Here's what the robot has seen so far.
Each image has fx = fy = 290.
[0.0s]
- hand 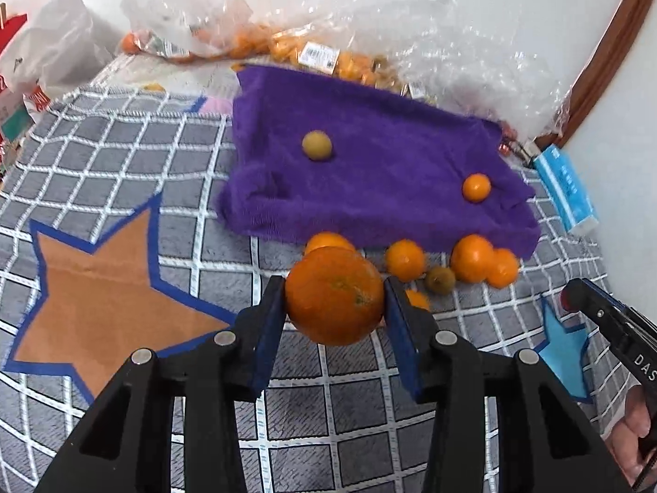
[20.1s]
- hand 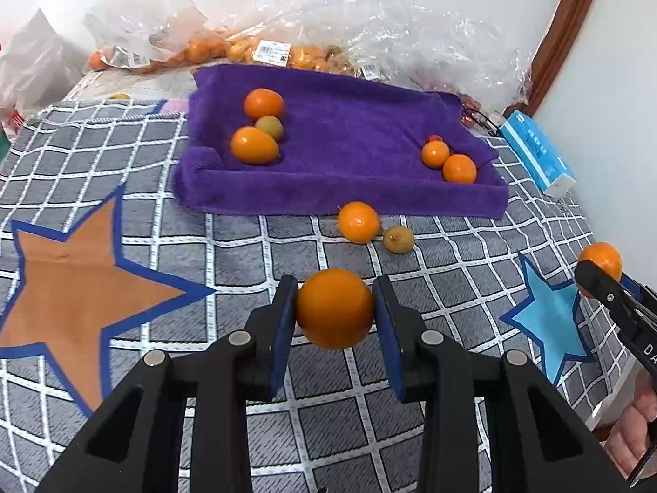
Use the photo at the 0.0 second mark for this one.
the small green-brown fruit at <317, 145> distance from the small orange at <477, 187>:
7.3 inches
